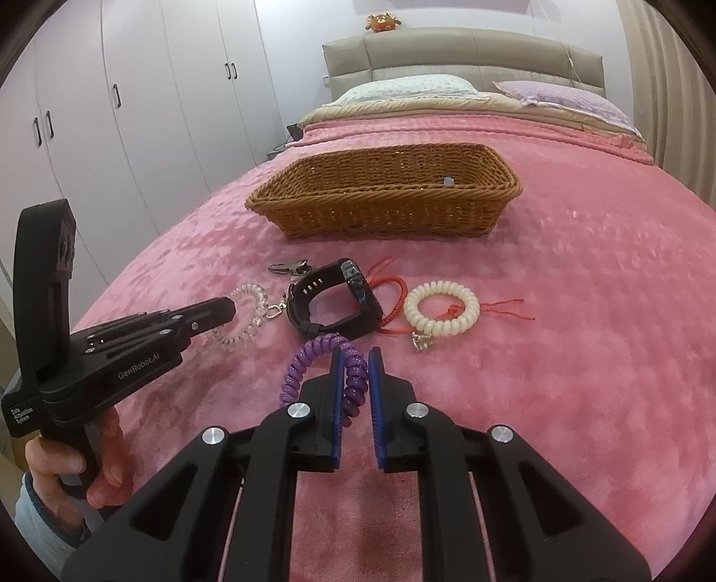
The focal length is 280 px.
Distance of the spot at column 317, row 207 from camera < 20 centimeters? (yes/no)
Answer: No
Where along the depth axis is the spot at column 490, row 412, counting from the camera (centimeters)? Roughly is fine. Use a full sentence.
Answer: Relative to the camera, the spot at column 490, row 412 sits at a depth of 13 centimeters.
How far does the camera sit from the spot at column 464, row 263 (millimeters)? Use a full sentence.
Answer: In camera coordinates, the spot at column 464, row 263 has a depth of 226 millimeters.
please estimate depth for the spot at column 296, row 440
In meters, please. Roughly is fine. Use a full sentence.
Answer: Measured from the camera, the spot at column 296, row 440 is 0.07 meters away.
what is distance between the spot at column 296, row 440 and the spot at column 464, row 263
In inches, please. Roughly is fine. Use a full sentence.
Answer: The 3D distance between the spot at column 296, row 440 and the spot at column 464, row 263 comes to 8 inches.
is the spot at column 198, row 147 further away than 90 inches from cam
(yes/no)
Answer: No
